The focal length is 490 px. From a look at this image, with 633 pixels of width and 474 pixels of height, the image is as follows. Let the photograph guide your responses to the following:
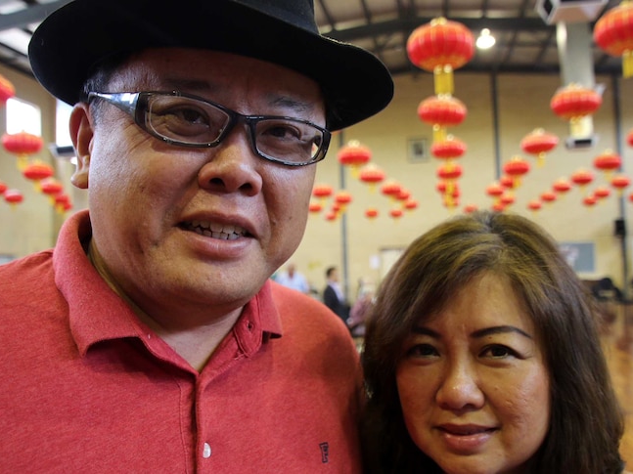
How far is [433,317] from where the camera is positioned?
1008 mm

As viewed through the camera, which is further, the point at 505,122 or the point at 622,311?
the point at 505,122

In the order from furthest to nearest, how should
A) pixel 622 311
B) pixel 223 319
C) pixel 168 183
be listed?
1. pixel 622 311
2. pixel 223 319
3. pixel 168 183

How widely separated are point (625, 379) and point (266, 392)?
17.3ft

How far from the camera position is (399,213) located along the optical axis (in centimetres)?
1275

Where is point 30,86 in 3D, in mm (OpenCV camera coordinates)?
(-4405, -2324, 7572)

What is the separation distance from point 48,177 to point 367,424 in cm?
898

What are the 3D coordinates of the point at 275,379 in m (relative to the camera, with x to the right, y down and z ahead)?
(-0.08, 0.29, 0.99)

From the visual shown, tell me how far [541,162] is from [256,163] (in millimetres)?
8580

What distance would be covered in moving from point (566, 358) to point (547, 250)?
24 centimetres

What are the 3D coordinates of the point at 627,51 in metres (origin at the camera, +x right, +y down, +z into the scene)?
(2.95, -1.76, 4.60)

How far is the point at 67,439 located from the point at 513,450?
79 centimetres

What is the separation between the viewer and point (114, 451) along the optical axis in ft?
2.37

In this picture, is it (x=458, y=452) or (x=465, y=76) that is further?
(x=465, y=76)

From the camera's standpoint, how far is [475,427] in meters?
0.94

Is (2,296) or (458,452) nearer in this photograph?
(2,296)

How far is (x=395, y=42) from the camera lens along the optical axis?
12.8 meters

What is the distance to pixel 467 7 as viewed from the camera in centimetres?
1091

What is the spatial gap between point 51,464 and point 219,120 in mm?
547

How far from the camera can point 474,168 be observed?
1410 cm

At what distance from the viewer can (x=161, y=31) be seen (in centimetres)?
74

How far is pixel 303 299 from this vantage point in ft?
4.38

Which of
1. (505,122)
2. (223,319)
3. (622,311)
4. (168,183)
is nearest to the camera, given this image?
(168,183)
